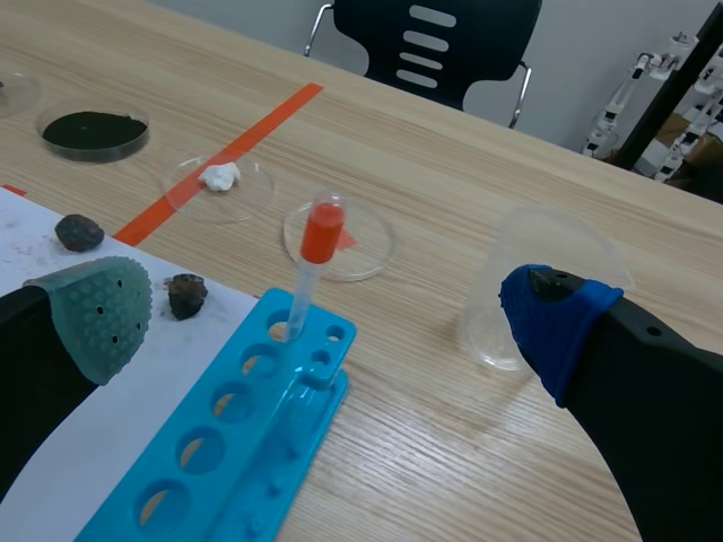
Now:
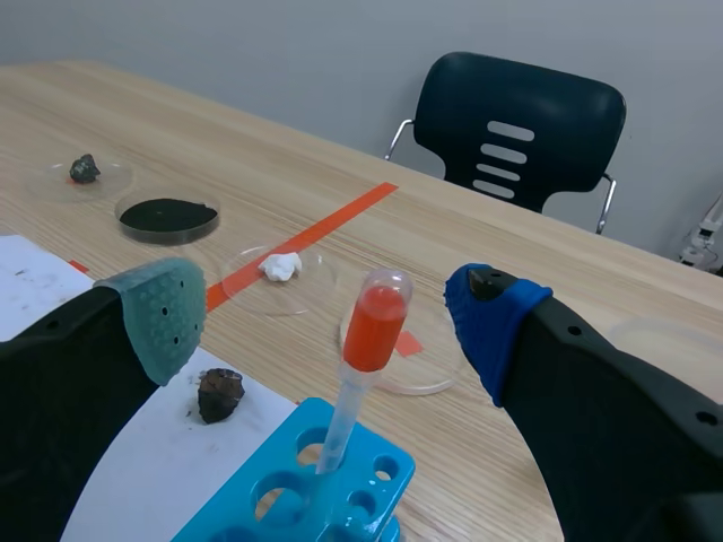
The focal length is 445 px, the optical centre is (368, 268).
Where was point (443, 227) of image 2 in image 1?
[368, 128]
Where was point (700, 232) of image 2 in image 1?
[606, 114]
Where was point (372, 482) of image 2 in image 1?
[326, 343]
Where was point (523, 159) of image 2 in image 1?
[445, 47]
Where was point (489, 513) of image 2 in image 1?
[414, 361]
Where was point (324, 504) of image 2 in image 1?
[293, 360]
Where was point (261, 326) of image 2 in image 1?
[211, 234]
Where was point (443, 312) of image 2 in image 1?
[372, 209]
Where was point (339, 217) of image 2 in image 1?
[269, 122]
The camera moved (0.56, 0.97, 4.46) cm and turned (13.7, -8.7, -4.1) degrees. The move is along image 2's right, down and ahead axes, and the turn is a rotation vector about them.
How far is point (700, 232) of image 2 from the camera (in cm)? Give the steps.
Same point in image 1: (606, 114)
Lens distortion: small
Corrected for the turn = (606, 114) rotated by (-13.7, 8.7, 4.1) degrees = (694, 237)
Disparity in x = 694 - 700 = -6 px, too small to triangulate
Depth ≈ 147.2 cm
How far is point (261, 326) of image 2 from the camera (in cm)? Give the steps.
Same point in image 1: (211, 234)
Lens distortion: small
Corrected for the turn = (211, 234) rotated by (-13.7, 8.7, 4.1) degrees = (282, 332)
Disparity in x = 282 - 261 = 21 px
Pixels from centre = 282 - 368 = -86 px
Depth = (focal length × move right - pixels from centre × move ahead) / disparity = (445 × 0.56 - (-86) × 4.46) / 21 = (249.2 - (-383.56)) / 21 = 632.76 / 21 = 30.1 cm
